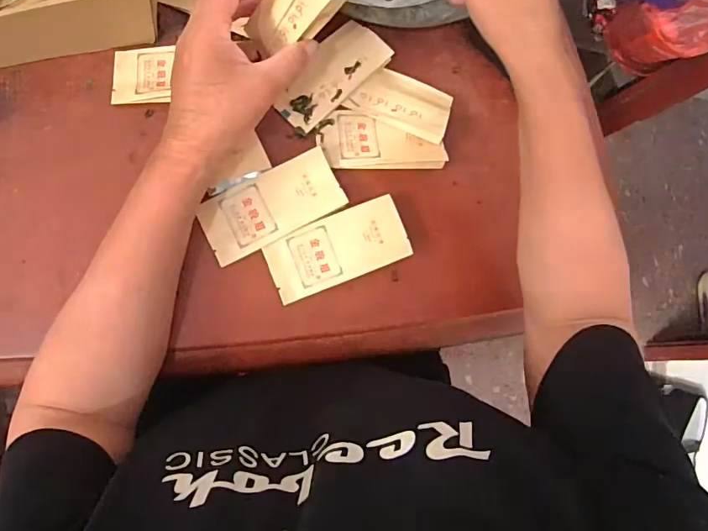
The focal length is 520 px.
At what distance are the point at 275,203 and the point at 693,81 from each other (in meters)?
0.614

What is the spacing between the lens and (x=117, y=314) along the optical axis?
0.303 m

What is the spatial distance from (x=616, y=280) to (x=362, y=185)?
21.8cm

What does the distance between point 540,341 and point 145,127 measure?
35.2 cm

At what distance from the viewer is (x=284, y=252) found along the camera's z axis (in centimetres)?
40.0

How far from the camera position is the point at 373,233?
1.348 feet

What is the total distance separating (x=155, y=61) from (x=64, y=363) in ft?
0.828

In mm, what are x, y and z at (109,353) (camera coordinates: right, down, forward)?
(-155, 58, 301)

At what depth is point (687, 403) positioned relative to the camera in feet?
4.056

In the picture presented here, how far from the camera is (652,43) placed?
0.530 metres

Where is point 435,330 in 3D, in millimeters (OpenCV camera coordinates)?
(72, 57, 450)

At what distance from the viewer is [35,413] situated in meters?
0.282

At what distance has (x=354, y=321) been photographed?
16.71 inches

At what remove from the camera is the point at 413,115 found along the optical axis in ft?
1.405

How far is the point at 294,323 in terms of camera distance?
41.0cm

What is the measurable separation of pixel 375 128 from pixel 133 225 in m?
0.221

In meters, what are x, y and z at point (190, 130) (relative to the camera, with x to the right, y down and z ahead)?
(-0.101, -0.085, 0.305)
